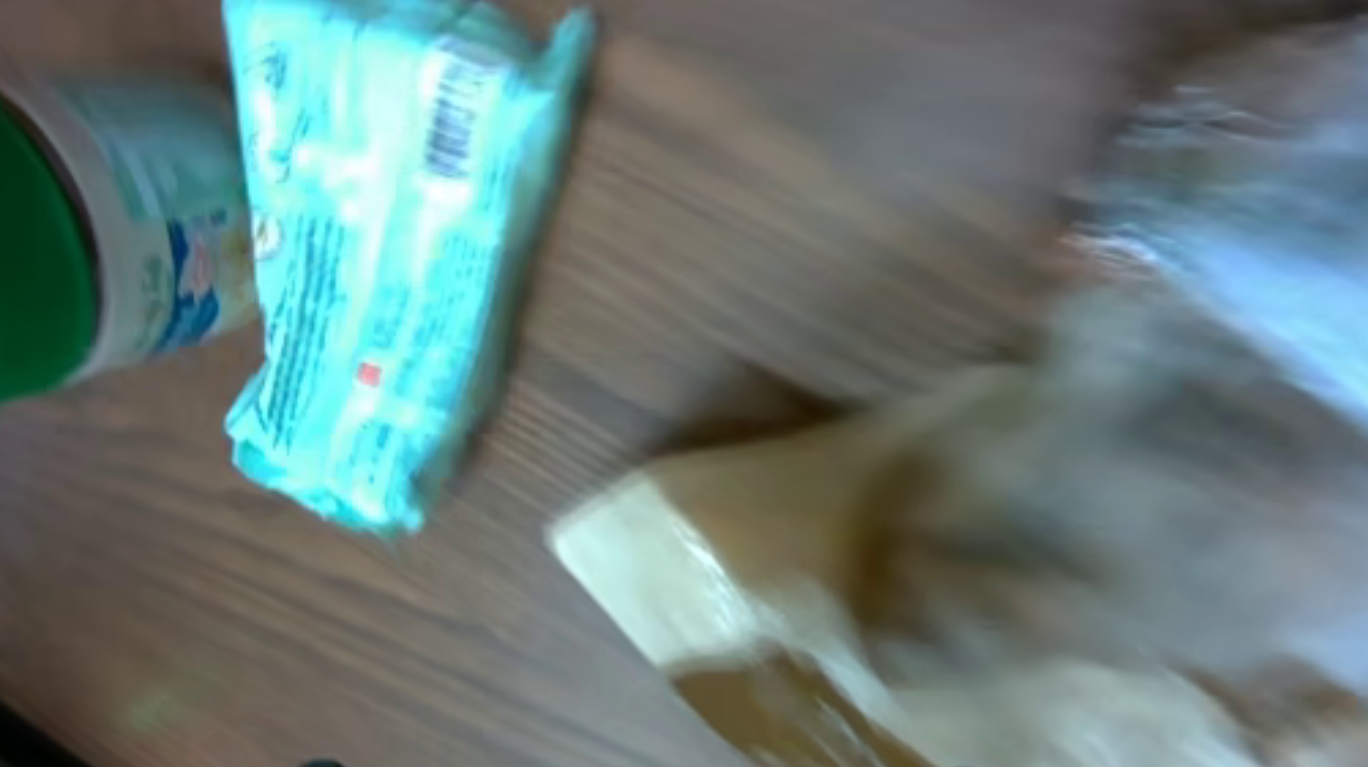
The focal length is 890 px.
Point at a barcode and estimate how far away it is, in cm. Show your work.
Pixel: (468, 75)
Opposite edges: (440, 176), (471, 60)
Span in the image = √((471 − 440)² + (176 − 60)²) = 120 px
Real span ≈ 2.1 cm
Depth = focal length × real span ÷ span in the image = 890 × 2.1 ÷ 120 = 15.6 cm
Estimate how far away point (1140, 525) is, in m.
0.16
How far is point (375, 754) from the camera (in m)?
0.29
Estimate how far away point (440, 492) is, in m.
0.23
